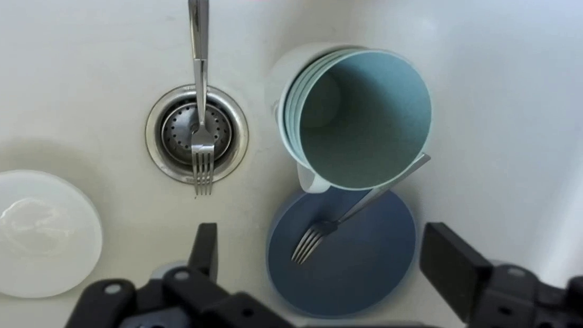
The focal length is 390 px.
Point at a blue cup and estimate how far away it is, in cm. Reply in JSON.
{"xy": [366, 119], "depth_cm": 31.7}
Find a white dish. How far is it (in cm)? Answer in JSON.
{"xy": [27, 233], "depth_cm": 41.2}
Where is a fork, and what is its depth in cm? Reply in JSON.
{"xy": [311, 243], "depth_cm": 48.2}
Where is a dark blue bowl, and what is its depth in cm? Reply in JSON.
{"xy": [356, 264], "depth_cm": 48.0}
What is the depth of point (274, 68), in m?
0.37
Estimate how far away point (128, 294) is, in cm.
10.6
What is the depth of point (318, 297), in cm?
46.9
